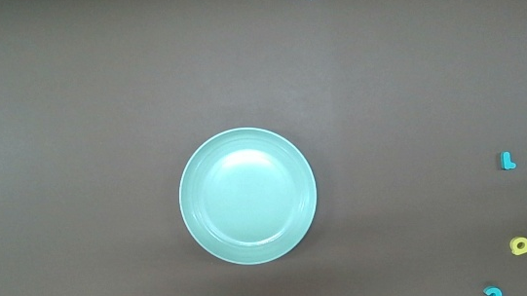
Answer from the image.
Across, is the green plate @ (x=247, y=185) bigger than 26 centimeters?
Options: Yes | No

No

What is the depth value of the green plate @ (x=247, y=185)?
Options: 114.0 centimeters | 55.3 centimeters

55.3 centimeters

